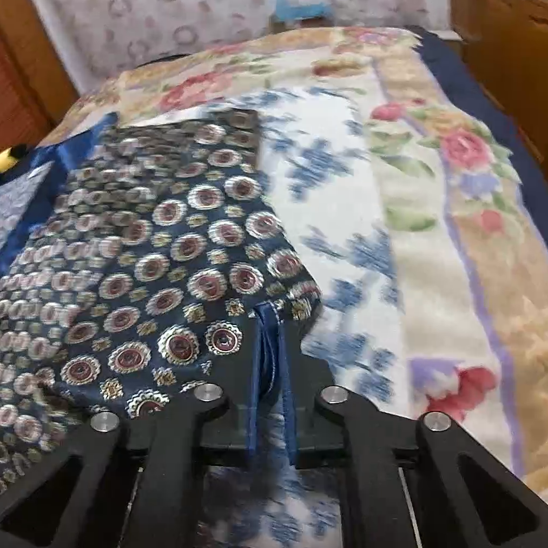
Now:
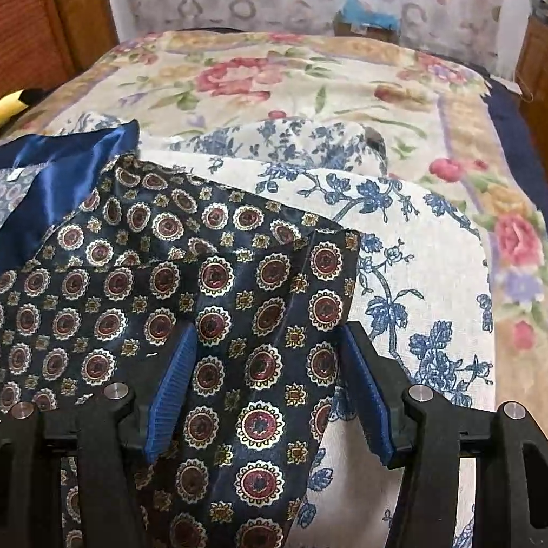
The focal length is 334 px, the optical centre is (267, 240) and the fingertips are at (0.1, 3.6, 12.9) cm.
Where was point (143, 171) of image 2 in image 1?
[127, 129]
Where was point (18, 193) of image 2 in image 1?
[39, 180]
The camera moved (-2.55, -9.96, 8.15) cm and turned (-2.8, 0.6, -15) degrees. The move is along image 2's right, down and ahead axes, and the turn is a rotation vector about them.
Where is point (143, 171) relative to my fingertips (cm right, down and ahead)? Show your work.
Match in image 1: (127, 129)
Lens distortion: too large to triangulate
Depth by eye ≈ 17.2 cm
Right of the camera ≈ -6.9 cm
Down from the camera ≈ -3.8 cm
From the fingertips = (right, down, depth) - fingertips = (-6.9, -3.8, 17.2) - (0.1, 3.6, 12.9) = (-7.0, -7.4, 4.3) cm
Between the fingers? no
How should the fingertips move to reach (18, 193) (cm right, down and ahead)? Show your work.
Match in image 1: (39, 180)
Lens distortion: too large to triangulate
Depth by eye ≈ 18.8 cm
Right of the camera ≈ -17.9 cm
Down from the camera ≈ -3.4 cm
From the fingertips = (right, down, depth) - fingertips = (-17.9, -3.4, 18.8) - (0.1, 3.6, 12.9) = (-18.0, -7.0, 5.9) cm
Between the fingers? no
